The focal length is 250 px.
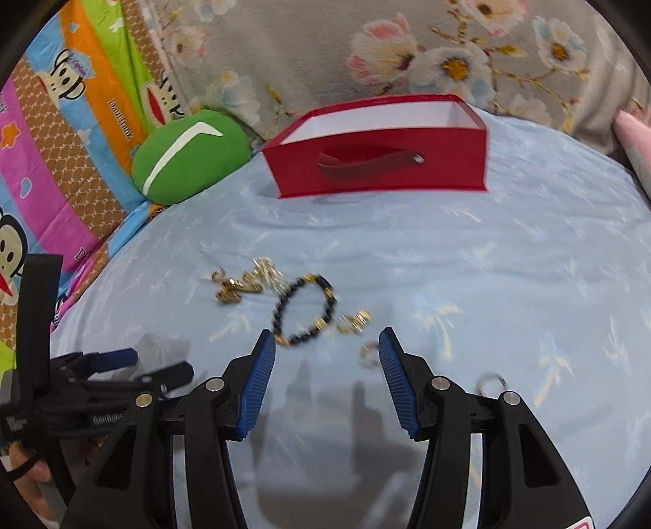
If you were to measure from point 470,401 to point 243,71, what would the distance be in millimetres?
772

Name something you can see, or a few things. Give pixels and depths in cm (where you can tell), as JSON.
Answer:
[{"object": "colourful cartoon blanket", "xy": [61, 142]}, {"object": "bracelet", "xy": [305, 309]}, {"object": "earring", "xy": [368, 352], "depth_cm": 16.9}, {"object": "box", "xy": [378, 162], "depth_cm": 28.9}, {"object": "floral fabric", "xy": [407, 49]}]

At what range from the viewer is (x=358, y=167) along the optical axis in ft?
0.961

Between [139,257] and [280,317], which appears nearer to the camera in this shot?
[280,317]

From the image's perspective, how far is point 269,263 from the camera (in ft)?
0.861

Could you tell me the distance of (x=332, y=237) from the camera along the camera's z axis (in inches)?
10.98

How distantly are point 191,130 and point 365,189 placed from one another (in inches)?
22.23

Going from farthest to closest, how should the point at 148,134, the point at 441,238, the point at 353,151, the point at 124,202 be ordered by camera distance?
the point at 148,134, the point at 124,202, the point at 353,151, the point at 441,238

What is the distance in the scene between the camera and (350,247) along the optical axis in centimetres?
25.9

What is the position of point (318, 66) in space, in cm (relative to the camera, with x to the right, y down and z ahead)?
(-2.1, -51.3, 46.8)

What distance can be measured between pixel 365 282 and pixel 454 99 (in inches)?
17.62

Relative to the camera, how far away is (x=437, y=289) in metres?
0.192

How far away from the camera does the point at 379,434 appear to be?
125 mm

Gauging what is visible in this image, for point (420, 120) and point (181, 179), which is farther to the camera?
point (181, 179)

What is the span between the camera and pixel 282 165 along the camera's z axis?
354mm

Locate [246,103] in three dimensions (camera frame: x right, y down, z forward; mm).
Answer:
(-230, -485, 574)

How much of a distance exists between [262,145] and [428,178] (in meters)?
0.572

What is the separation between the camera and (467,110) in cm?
31.1
